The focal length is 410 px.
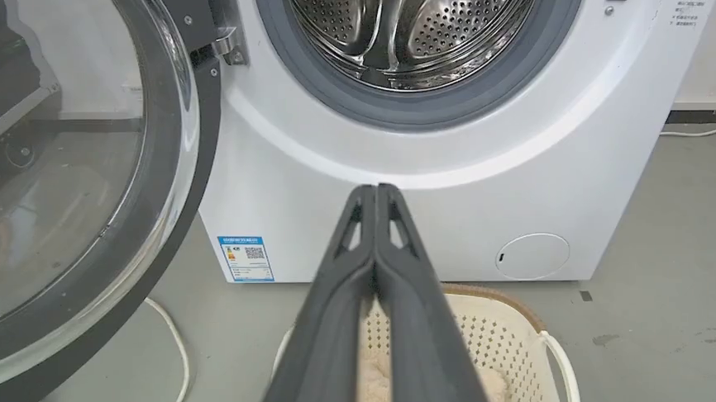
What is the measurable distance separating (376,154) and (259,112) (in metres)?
0.15

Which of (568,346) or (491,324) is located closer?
(491,324)

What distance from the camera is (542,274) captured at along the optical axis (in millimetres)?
644

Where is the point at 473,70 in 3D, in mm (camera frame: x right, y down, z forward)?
(140, -158, 474)

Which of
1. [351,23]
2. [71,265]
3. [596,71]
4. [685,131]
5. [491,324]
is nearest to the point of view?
[71,265]

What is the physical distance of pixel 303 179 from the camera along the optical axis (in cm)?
53.8

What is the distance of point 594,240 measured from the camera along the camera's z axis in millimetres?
586

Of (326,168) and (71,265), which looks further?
(326,168)

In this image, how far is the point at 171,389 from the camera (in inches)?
23.58

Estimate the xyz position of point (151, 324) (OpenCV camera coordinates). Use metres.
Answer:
(-0.332, 0.200, 0.684)

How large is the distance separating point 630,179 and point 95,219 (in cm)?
59.8

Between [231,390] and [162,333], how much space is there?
163 mm

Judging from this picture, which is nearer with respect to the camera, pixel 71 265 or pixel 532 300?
pixel 71 265

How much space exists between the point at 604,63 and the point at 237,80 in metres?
0.42

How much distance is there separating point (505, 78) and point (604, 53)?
4.34 inches

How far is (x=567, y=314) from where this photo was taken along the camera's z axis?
0.64m

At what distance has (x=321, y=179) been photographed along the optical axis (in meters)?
0.54

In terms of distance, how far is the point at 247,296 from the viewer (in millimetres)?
708

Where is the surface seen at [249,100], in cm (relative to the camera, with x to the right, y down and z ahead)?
(-13.0, -12.1, 48.6)

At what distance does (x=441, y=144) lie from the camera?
50.9 centimetres

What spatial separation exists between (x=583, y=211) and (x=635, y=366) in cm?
24.3

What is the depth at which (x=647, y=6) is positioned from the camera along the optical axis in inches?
14.74

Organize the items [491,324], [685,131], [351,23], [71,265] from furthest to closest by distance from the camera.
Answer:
[685,131], [351,23], [491,324], [71,265]
